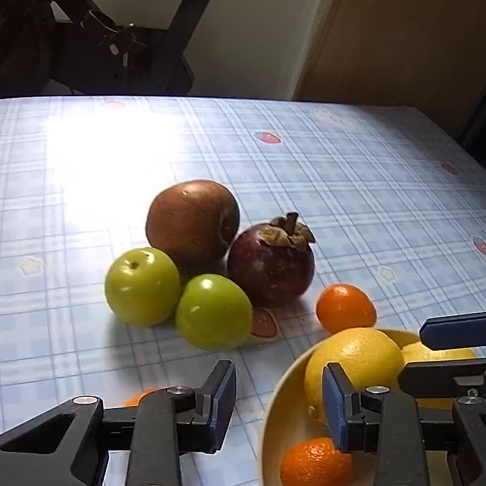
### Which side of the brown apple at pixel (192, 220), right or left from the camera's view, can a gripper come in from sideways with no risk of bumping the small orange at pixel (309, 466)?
left

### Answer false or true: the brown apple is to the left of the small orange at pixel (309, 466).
true

